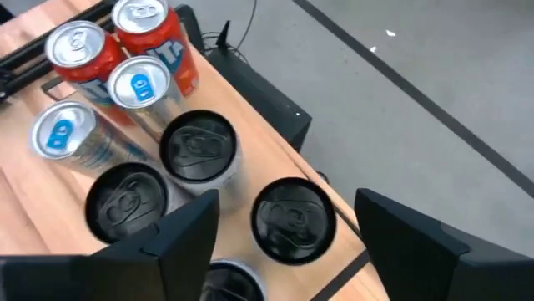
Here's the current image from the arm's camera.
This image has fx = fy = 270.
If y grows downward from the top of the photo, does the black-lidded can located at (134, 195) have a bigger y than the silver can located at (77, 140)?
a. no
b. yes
b
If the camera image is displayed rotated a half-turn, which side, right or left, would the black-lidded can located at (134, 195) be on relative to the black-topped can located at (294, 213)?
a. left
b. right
b
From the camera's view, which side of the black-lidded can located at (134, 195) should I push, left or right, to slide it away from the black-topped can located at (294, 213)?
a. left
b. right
b
